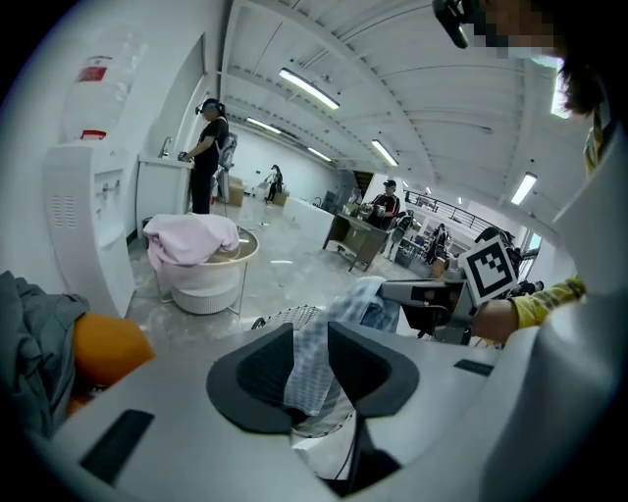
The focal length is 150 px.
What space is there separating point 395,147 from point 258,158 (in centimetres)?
438.4

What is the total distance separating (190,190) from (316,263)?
1781mm

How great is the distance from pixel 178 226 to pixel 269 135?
551.0 centimetres

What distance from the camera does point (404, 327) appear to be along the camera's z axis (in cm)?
133.8

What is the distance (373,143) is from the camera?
2758 millimetres

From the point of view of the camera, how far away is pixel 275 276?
4.535 ft

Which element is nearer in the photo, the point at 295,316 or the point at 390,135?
the point at 295,316

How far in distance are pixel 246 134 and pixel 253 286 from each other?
548.9cm

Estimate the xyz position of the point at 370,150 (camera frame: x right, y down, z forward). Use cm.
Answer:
(180.3, -303.4, 374.5)

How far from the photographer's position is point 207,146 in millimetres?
1107

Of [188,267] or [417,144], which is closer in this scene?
[188,267]

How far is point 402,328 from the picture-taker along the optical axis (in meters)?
1.319

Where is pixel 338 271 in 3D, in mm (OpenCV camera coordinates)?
(387, 272, 2020)

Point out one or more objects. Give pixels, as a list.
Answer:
- hanging cloth (315,358)

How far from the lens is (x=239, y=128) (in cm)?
388.4

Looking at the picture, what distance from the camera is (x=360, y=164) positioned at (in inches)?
186.86

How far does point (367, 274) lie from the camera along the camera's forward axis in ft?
7.573

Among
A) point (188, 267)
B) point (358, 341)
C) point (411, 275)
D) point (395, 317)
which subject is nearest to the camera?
point (358, 341)
